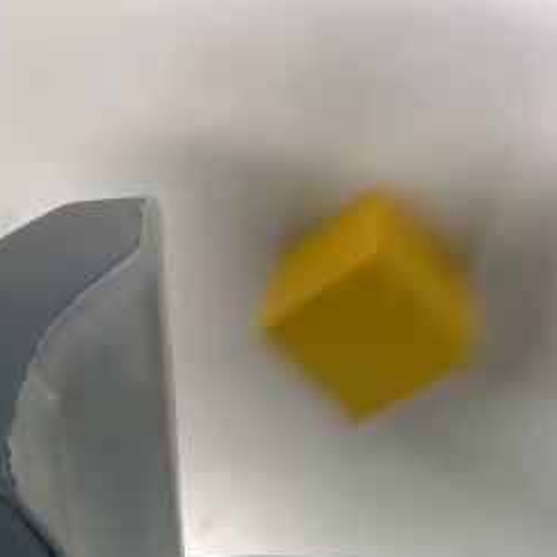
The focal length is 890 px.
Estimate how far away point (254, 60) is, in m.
0.237
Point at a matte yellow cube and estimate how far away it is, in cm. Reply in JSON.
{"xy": [368, 307], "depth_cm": 22.9}
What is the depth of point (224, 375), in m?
0.299
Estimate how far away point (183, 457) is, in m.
0.324
